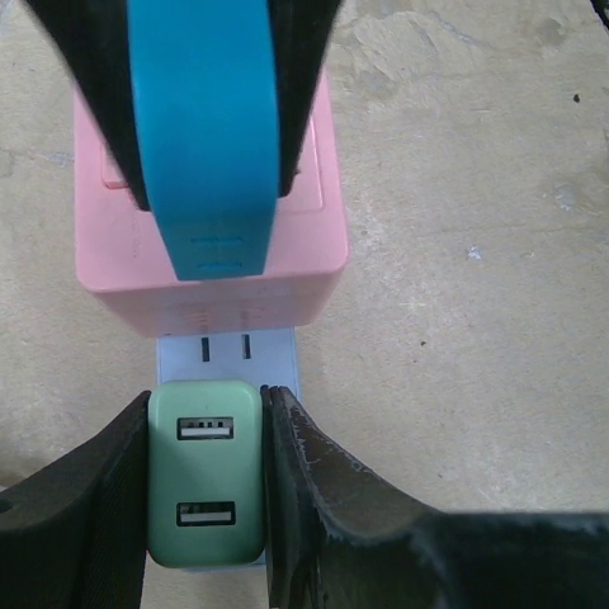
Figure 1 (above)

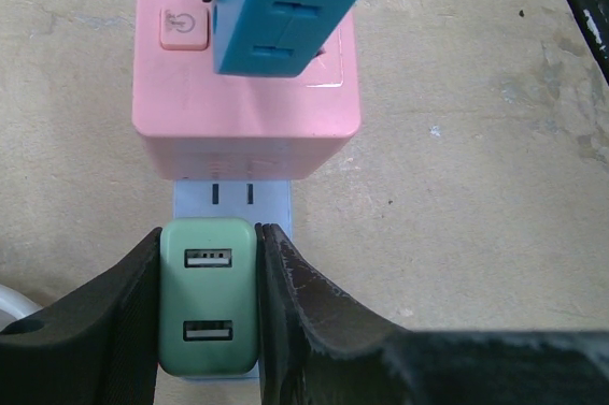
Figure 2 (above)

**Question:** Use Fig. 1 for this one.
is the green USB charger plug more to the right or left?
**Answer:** left

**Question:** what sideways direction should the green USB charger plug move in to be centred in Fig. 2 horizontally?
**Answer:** right

